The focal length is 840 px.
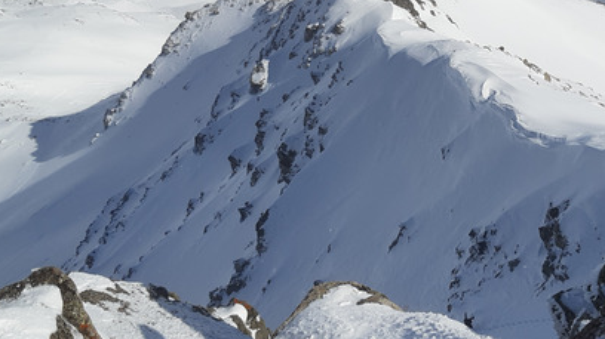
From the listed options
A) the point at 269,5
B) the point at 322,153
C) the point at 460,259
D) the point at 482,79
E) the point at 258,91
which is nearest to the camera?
the point at 460,259

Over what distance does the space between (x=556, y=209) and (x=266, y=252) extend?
16.5 meters

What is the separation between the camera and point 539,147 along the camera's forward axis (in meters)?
29.0

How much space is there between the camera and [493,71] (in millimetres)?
34922

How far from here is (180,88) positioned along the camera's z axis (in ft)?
232

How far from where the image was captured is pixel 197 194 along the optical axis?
5137 cm

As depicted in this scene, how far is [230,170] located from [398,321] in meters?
35.2

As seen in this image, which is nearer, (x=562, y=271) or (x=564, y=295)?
(x=564, y=295)

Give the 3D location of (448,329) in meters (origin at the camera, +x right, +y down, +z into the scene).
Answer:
(2.57, 2.82, 14.68)

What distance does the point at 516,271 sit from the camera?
25.8m

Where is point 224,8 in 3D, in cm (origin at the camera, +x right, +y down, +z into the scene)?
(-690, -1447, 7616)

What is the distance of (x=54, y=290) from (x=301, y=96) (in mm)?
30277

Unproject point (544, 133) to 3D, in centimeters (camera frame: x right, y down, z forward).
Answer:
(863, -126, 2926)

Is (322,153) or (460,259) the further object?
(322,153)

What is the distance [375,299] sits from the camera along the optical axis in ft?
60.9

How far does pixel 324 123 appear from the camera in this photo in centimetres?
4263

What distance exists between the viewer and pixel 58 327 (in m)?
18.2

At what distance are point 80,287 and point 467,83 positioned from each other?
17189 mm

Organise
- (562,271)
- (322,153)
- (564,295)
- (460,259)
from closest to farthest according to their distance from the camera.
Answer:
1. (564,295)
2. (562,271)
3. (460,259)
4. (322,153)

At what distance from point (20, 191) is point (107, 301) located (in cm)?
4784

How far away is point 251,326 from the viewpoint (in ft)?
96.5

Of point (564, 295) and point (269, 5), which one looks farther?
point (269, 5)

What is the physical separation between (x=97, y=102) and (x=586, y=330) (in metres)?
75.3
